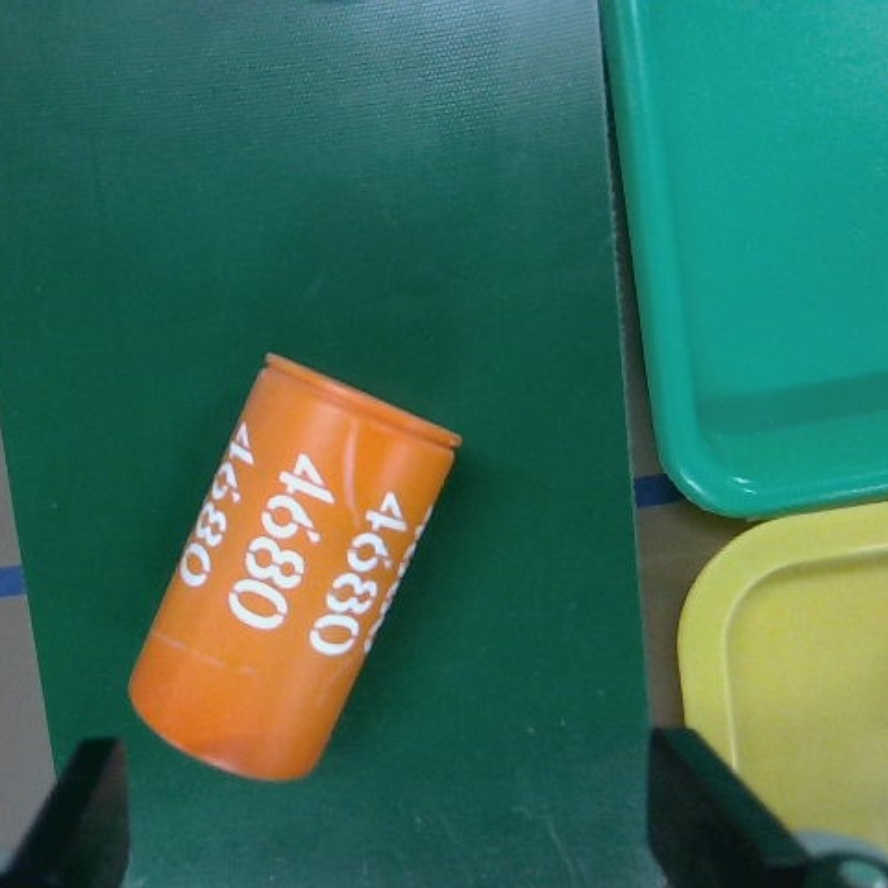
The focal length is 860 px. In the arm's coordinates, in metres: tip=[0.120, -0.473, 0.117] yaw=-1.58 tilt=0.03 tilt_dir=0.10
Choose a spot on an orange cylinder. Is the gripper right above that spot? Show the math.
Orange cylinder: pixel (317, 509)
Spot straight below the gripper: (367, 661)
Gap right in the picture ≈ -0.011 m
Gap up in the picture ≈ 0.044 m
Picture right, in the arm's axes = (cos(yaw), sin(yaw)) = (cos(-1.58), sin(-1.58)) = (-0.009, -1.000)
Picture up, in the arm's axes = (-sin(yaw), cos(yaw)) = (1.000, -0.009)
Move = gap right · picture right + gap up · picture up = -0.011 · (-0.009, -1.000) + 0.044 · (1.000, -0.009) = (0.044, 0.011) m
Goal = tip + move = (0.120, -0.473) + (0.044, 0.011) = (0.164, -0.462) m
Distance to move = √(0.044² + 0.011²) = 0.045 m
Lined up (within 0.02 m)? 0.045 ≥ 0.02, so no
